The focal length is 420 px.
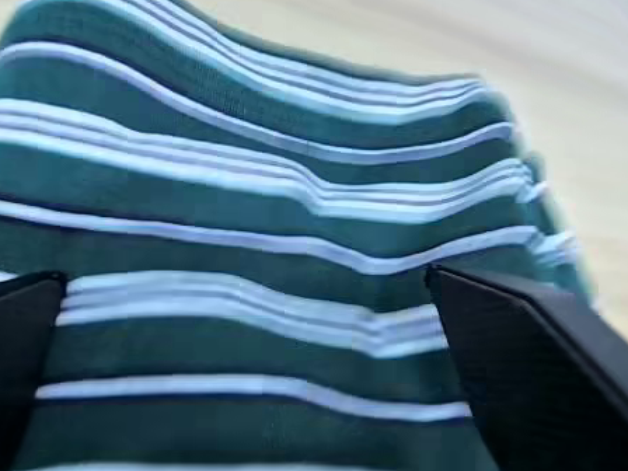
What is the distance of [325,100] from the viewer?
0.166m

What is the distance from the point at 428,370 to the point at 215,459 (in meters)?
0.065

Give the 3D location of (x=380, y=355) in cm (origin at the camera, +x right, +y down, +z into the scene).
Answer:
(1.9, 3.5, 12.8)

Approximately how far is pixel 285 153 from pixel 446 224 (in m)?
0.063

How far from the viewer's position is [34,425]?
0.083m

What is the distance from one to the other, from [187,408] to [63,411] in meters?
0.027

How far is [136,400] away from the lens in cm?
9.7

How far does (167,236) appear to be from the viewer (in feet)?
0.390

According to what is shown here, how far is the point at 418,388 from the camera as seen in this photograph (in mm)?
127

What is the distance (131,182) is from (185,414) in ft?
0.216

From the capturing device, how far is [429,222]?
0.157 m

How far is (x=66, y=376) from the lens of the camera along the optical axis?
92 mm

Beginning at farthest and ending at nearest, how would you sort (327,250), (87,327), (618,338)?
1. (327,250)
2. (87,327)
3. (618,338)

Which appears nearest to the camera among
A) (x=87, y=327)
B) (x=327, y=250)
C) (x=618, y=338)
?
(x=618, y=338)

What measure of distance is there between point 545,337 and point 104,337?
91 millimetres

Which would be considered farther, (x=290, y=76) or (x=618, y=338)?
(x=290, y=76)

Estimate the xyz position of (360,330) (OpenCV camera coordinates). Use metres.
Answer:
(0.014, 0.028, 0.130)

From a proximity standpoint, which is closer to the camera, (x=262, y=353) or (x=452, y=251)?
(x=262, y=353)

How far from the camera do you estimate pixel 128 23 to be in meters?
0.141

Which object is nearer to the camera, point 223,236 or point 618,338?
point 618,338

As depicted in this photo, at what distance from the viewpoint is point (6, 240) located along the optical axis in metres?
0.098

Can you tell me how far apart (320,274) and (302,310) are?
0.013 meters

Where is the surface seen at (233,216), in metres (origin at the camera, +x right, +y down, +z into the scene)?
(-0.025, -0.006, 0.129)
